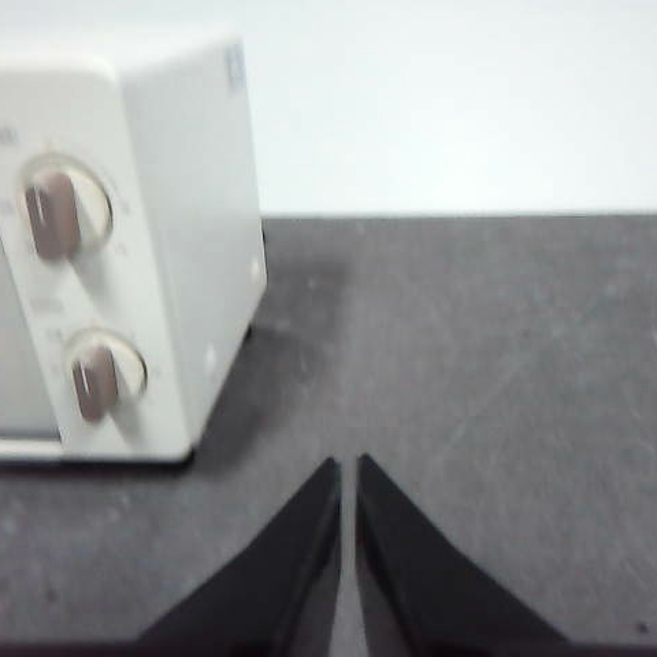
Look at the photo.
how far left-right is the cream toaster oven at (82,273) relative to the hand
left: 11.0 cm
